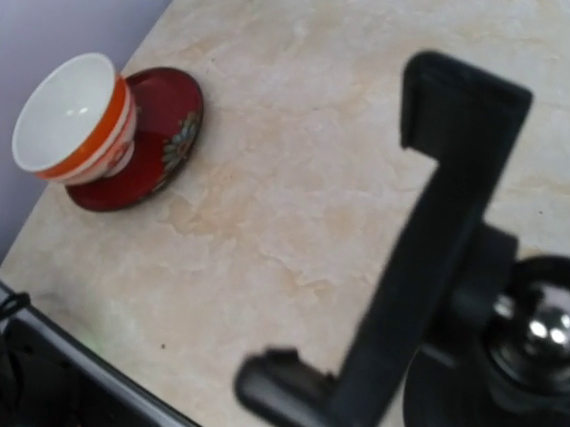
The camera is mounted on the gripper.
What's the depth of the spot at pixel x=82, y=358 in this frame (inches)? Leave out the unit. 14.4
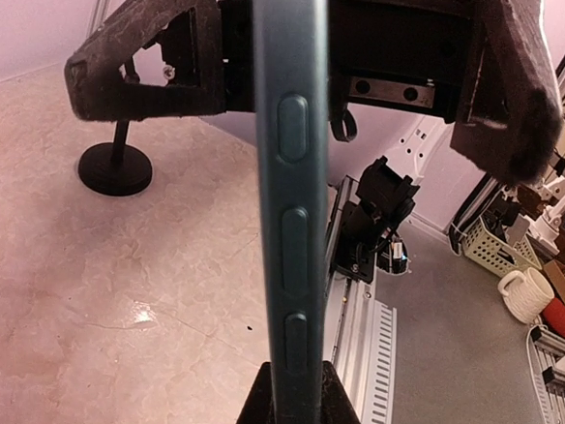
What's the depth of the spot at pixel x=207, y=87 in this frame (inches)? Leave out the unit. 4.7
